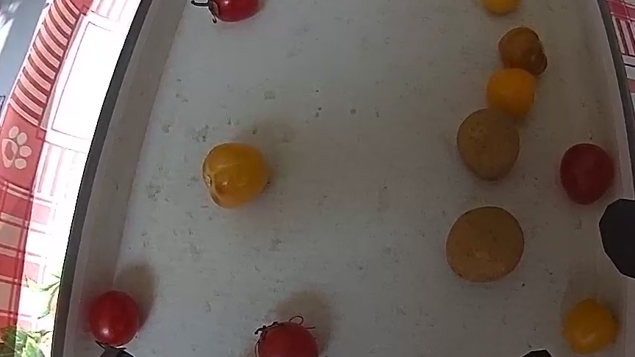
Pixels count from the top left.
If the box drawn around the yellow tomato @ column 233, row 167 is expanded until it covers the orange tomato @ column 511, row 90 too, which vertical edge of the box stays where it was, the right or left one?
left
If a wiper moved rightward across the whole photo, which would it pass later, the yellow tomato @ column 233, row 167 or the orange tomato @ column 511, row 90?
the orange tomato
